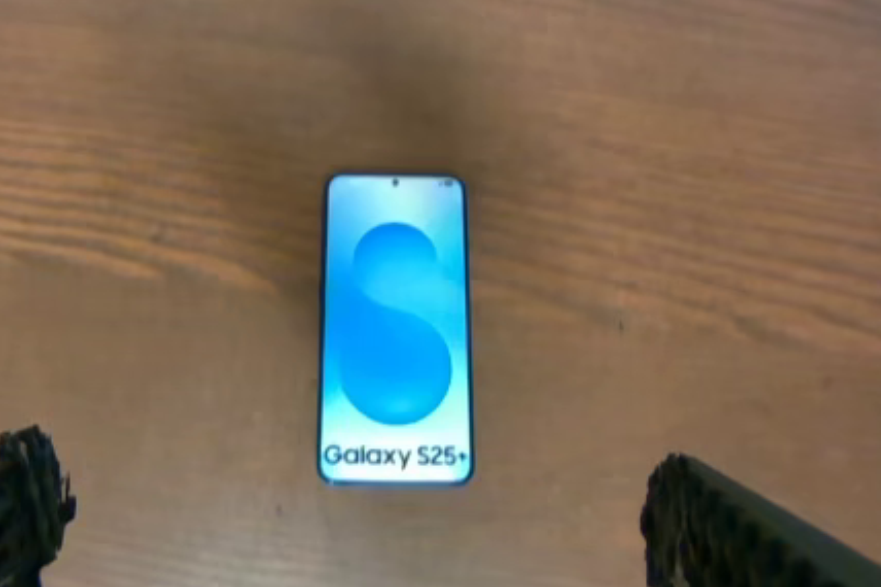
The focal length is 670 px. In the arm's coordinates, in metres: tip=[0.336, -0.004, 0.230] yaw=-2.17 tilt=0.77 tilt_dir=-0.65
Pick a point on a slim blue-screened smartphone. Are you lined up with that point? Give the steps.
Slim blue-screened smartphone: pixel (394, 398)
Where the gripper would land if lowered straight down: (329, 479)
Error right in the image ≈ 0.031 m
Error up in the image ≈ 0.038 m
Image right, in the arm's axes = (cos(yaw), sin(yaw)) = (cos(-2.17), sin(-2.17)) = (-0.564, -0.826)
Image up, in the arm's axes = (-sin(yaw), cos(yaw)) = (0.826, -0.564)
Move = error right * image right + error up * image up = 0.031 * (-0.564, -0.826) + 0.038 * (0.826, -0.564) = (0.014, -0.047) m
Target = tip + move = (0.336, -0.004) + (0.014, -0.047) = (0.350, -0.051) m
Length of the move = sqrt(0.014^2 + (-0.047)^2) = 0.049 m
Lined up (within 0.02 m)? 0.049 >= 0.02, so no
